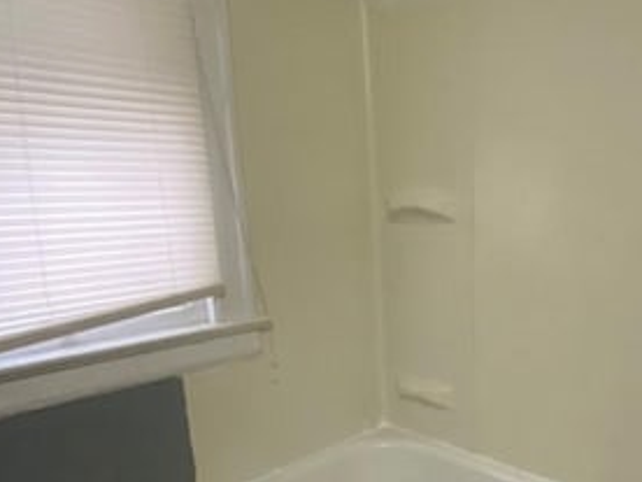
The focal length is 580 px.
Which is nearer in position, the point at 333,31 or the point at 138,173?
the point at 138,173

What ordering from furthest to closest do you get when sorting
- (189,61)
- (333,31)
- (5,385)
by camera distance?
1. (333,31)
2. (189,61)
3. (5,385)

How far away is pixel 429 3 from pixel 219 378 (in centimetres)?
122

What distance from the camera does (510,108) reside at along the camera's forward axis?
1595 millimetres

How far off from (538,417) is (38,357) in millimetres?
1289

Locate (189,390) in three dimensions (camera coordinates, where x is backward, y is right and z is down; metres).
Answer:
(-1.59, -0.34, 0.41)

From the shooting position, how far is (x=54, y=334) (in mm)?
1374

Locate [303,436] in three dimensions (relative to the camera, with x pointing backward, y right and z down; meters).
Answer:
(-1.82, -0.05, 0.64)

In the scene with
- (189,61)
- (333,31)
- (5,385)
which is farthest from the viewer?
(333,31)

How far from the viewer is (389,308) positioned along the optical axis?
1.99 meters

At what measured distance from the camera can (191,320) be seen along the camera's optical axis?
1617mm

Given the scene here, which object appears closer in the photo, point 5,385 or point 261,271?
point 5,385

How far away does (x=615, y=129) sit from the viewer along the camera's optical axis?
4.54 ft

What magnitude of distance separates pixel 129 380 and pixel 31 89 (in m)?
0.66

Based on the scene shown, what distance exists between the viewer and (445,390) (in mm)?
1826

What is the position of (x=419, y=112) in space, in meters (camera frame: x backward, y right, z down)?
(-1.82, 0.32, -0.37)

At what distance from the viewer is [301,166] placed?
180 centimetres

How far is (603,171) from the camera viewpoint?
141 cm

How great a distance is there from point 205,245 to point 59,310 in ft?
1.25

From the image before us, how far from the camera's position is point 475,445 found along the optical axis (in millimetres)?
1757

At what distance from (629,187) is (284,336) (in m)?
1.04

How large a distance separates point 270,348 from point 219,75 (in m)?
0.74
